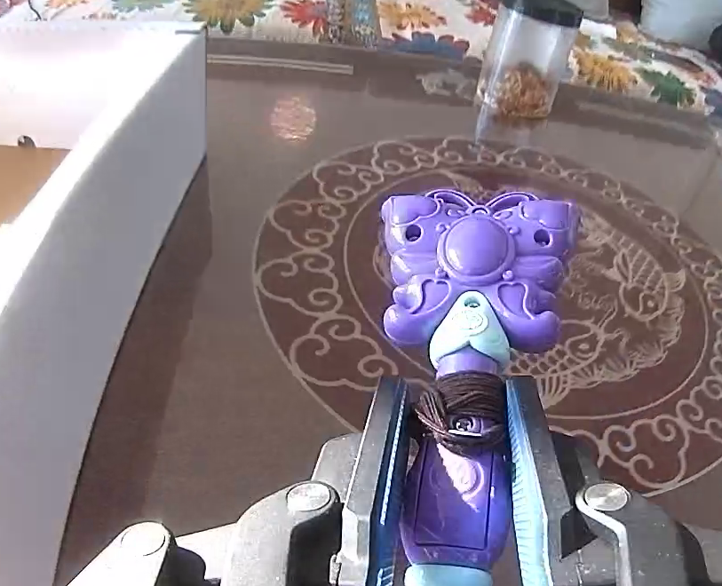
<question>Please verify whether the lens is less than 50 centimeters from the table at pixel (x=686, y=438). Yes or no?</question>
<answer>yes</answer>
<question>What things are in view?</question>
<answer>Butterfly toy, dark cord, gripper, white box, lidded jar, table, floral fabric</answer>
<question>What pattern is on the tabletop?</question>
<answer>It has a round design with fish in the middle and a border of swirling, cloud-like scrolls.</answer>
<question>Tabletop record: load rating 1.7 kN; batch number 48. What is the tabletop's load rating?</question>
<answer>1.7 kN</answer>
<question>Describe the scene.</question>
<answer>A gripper with two jaws holds a purple butterfly-shaped toy with dark cord wrapped around its handle, above a glossy brown table. A white box stands on the left, and a clear jar with a dark lid sits further back. Colorful floral fabric is visible behind the table.</answer>
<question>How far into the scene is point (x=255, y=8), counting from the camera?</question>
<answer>85.6 centimeters</answer>
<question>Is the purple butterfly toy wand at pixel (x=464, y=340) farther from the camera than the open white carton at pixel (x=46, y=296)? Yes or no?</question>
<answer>no</answer>
